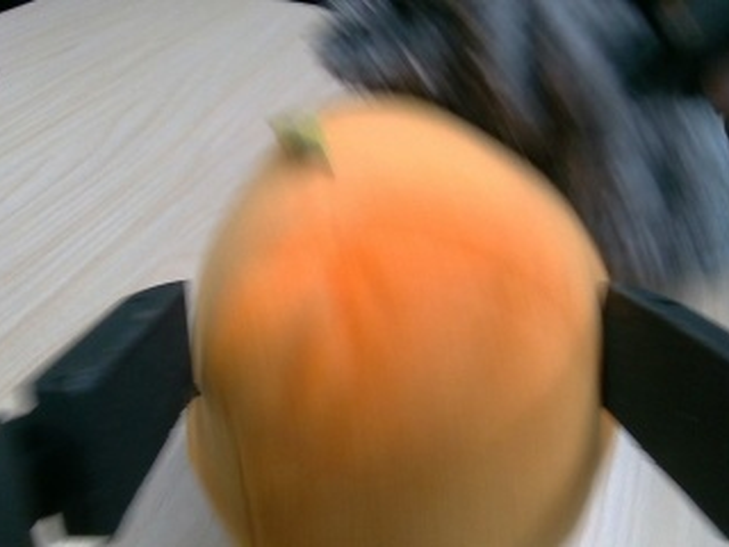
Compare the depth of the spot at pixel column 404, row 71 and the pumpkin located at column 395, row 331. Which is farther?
The spot at pixel column 404, row 71.
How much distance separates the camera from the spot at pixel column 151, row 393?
7.6 cm.
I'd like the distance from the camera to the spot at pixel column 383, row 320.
8.4 cm.
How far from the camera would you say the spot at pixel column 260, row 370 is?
8.4 cm.
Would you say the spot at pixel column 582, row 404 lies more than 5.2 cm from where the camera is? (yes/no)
Yes.
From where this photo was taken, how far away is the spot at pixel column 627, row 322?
8.8 cm.
